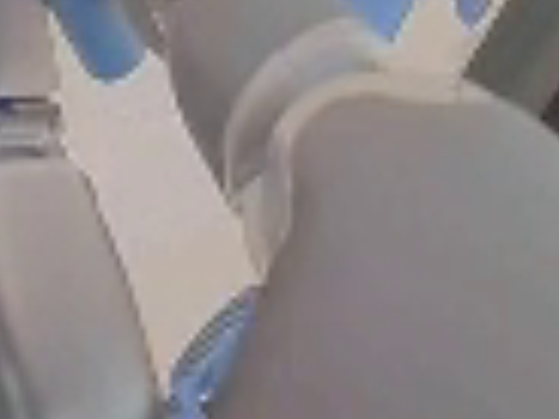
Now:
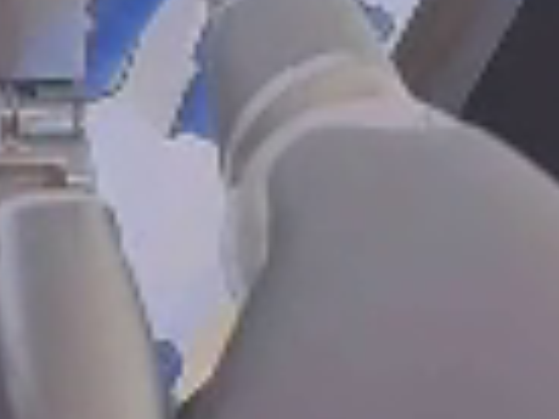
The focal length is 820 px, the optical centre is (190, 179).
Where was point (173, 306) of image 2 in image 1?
hidden
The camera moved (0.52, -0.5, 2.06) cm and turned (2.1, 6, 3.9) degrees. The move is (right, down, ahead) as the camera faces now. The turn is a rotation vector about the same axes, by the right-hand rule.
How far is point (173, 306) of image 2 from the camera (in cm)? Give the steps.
Same point in image 1: hidden, so can't triangulate
Depth by eye: about 33.4 cm
